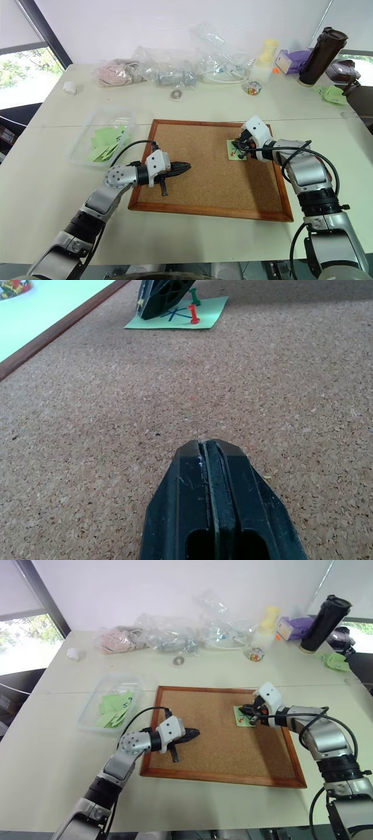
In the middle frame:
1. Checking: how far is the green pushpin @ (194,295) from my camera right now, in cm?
About 23.0 cm from the camera.
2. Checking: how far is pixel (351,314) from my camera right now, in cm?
About 18.4 cm from the camera.
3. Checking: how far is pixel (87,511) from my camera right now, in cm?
About 10.3 cm from the camera.
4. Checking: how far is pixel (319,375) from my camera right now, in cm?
About 14.3 cm from the camera.
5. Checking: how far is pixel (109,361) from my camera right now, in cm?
About 18.2 cm from the camera.
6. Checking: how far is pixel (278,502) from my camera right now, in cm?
About 6.7 cm from the camera.
